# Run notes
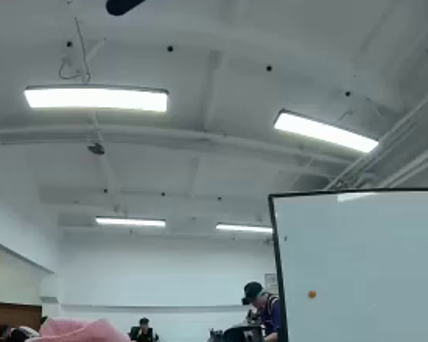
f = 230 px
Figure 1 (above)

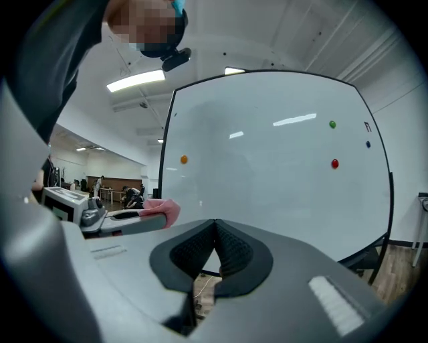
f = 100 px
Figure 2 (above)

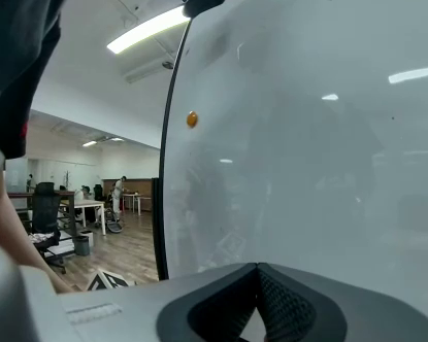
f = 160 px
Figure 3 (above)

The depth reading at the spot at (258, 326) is 0.18 metres.
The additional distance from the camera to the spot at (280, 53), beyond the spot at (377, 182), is 0.10 metres.
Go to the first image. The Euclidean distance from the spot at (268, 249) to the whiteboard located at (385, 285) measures 4.76 metres.
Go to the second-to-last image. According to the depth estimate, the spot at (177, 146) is 0.40 metres from the camera.
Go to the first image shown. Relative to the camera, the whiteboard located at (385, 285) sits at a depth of 0.72 metres.
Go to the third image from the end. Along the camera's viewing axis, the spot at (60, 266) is 4.39 metres out.
